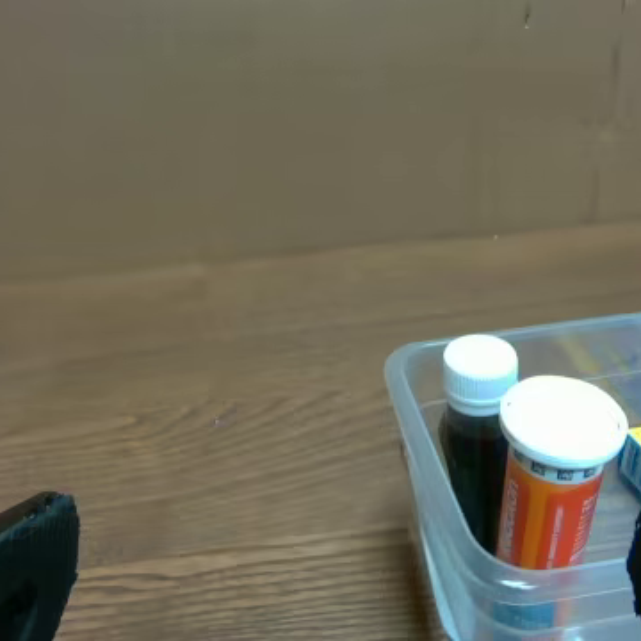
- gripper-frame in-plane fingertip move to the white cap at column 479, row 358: right: 5.1 centimeters; down: 4.2 centimeters
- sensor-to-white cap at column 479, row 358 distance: 22.9 centimeters
